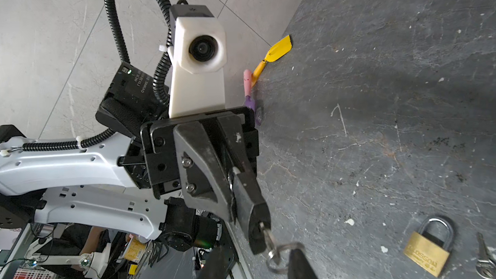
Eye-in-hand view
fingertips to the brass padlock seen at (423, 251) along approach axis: 9.6 cm
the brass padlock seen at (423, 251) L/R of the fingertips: Right
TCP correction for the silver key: Right 21.3 cm and down 11.4 cm
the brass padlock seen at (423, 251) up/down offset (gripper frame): Down 12.9 cm
